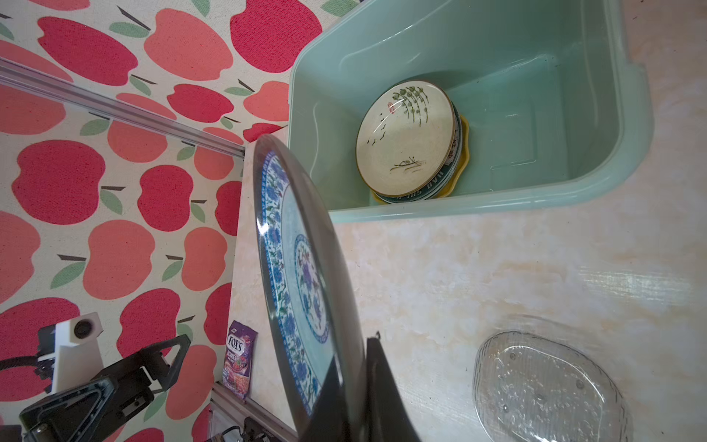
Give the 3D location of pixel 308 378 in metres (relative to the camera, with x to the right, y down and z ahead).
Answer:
(-0.027, 0.088, 0.139)

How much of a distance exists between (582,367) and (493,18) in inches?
15.77

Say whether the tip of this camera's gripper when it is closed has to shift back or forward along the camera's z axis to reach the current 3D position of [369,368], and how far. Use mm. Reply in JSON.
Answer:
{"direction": "back", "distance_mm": 21}

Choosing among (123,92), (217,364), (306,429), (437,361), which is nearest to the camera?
(306,429)

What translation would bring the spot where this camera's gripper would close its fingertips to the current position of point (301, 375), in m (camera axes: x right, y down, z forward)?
(-0.032, 0.040, 0.050)

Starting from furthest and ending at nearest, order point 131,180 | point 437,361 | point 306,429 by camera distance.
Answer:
1. point 131,180
2. point 437,361
3. point 306,429

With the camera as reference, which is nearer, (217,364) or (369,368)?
(369,368)

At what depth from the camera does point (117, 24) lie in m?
0.438

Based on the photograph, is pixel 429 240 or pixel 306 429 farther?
pixel 429 240

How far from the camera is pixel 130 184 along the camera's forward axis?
0.672 meters

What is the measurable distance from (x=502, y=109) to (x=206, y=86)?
633mm

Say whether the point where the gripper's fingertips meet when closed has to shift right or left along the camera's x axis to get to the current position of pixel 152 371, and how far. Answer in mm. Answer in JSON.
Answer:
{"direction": "left", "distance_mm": 291}

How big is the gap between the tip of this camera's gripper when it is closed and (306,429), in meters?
0.038

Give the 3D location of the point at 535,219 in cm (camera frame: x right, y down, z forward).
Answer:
(23.7, 1.0, 32.7)

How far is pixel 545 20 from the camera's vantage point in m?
0.295

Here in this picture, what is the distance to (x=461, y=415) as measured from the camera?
1.153 feet

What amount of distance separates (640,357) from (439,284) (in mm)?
216

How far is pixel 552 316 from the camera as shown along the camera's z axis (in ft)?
0.998

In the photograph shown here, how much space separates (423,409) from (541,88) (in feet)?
1.556

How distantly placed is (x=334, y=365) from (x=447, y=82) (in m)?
0.446

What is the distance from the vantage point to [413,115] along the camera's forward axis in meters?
0.413

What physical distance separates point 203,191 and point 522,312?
897 millimetres

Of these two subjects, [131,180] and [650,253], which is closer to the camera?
[650,253]

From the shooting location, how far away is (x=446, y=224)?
0.399m

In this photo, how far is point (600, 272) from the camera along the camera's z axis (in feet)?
0.931

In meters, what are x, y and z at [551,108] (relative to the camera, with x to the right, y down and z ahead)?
(0.261, -0.129, 0.331)

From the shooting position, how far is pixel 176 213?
2.464ft
